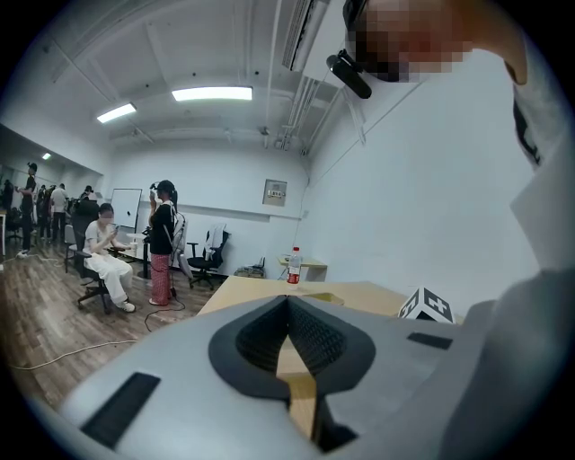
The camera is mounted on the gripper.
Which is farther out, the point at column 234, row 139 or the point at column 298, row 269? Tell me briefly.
The point at column 234, row 139.
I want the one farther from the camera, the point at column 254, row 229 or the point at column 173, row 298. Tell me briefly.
The farther one is the point at column 254, row 229.
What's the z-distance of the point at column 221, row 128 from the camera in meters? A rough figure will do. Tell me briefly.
Roughly 2.2 meters.
